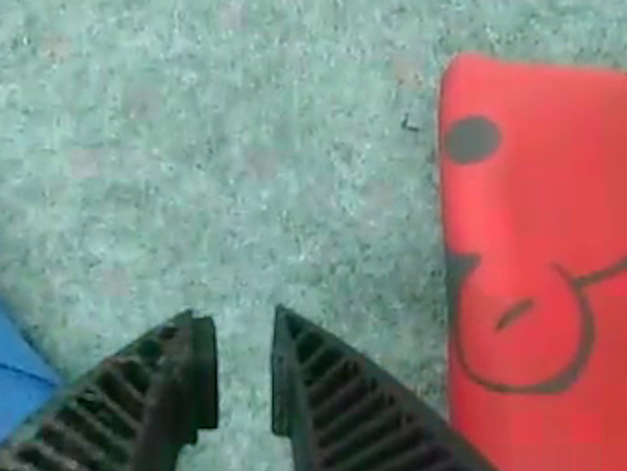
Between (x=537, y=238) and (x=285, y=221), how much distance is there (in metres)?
0.048

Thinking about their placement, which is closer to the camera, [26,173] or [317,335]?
[317,335]

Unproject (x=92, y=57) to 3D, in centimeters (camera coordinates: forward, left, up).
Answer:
(16.8, 4.5, 3.6)

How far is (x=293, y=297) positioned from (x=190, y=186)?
0.030 m

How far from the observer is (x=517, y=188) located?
152 mm

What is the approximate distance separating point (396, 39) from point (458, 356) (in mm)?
66

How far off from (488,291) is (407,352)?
0.078ft

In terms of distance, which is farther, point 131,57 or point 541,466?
point 131,57

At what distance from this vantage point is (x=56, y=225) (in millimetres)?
163

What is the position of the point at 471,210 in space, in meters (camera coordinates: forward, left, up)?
(0.153, -0.028, 0.004)

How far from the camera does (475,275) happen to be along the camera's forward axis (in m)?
0.150

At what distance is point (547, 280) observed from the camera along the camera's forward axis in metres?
0.149

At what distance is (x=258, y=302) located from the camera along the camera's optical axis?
0.538 ft

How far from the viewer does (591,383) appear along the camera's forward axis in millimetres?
147

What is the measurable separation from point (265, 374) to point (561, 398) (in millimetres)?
54

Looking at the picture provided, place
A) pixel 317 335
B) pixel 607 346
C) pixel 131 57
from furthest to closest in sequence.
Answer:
pixel 131 57 → pixel 607 346 → pixel 317 335

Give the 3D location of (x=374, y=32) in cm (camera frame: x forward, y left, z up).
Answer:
(17.3, -1.2, 4.2)

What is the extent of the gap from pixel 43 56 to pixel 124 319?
0.185ft

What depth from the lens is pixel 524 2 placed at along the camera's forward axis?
6.94 inches

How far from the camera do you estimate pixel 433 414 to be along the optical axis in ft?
0.353

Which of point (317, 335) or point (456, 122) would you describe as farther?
point (456, 122)

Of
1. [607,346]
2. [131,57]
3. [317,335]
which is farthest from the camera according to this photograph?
[131,57]

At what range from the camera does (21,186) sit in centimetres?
16.4
